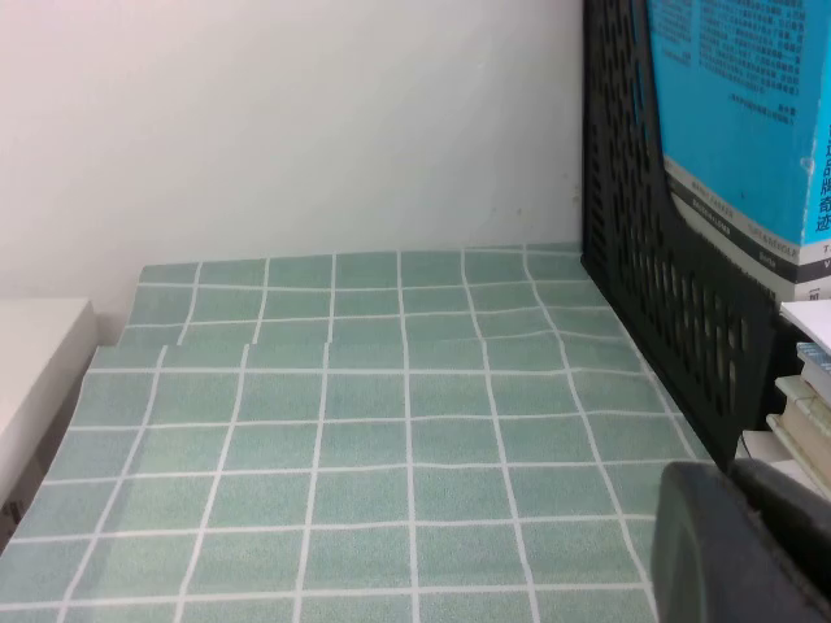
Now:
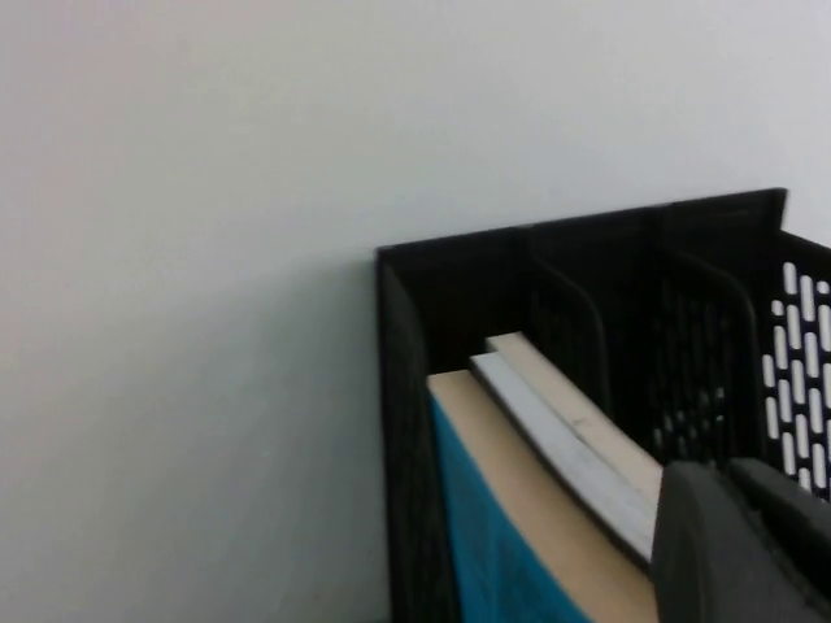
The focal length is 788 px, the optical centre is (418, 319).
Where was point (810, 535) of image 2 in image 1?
on the gripper
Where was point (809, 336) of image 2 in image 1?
out of view
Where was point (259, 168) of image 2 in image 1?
out of view
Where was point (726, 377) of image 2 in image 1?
out of view
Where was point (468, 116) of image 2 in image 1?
out of view
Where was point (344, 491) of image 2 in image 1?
[540, 115]
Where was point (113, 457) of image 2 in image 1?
[352, 59]
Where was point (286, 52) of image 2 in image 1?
out of view
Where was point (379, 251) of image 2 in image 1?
out of view
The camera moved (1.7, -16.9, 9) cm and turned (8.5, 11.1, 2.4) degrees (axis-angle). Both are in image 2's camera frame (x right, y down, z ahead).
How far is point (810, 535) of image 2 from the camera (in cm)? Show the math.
Match in image 1: it moves with the camera, so can't triangulate
Estimated depth: about 9.1 cm
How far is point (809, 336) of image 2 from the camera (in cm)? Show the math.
Match in image 1: out of view, so can't triangulate
Estimated depth: about 43.5 cm
